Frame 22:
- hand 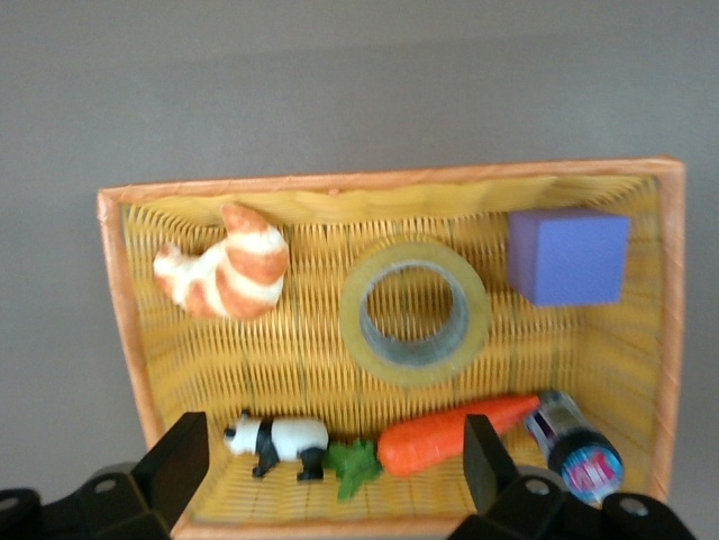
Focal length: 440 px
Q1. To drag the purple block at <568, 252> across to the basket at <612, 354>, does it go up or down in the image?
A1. down

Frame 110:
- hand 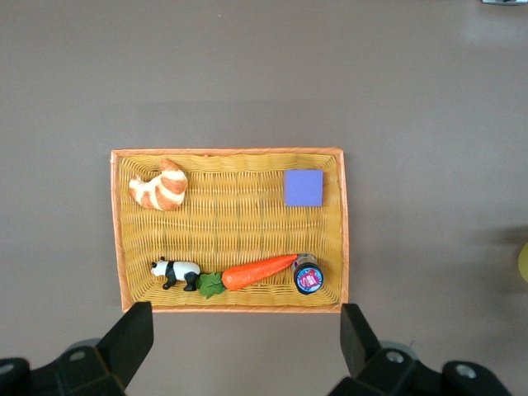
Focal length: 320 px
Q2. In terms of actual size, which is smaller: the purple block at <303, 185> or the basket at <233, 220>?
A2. the purple block

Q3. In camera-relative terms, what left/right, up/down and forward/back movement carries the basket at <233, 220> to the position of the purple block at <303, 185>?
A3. 122 mm to the right, 63 mm up and 67 mm back

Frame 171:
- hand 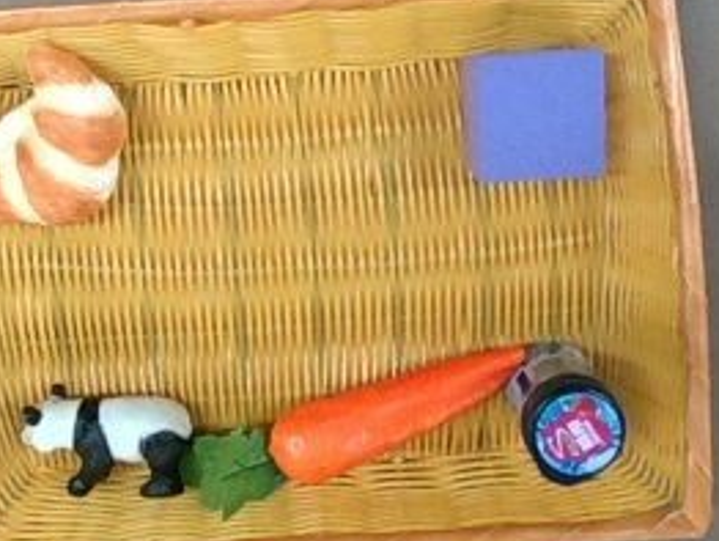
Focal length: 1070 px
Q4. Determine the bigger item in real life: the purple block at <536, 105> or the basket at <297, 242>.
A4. the basket

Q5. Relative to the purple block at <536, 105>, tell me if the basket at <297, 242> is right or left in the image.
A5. left

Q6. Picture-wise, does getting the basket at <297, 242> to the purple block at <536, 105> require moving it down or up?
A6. up

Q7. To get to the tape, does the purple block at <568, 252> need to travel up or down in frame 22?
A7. down

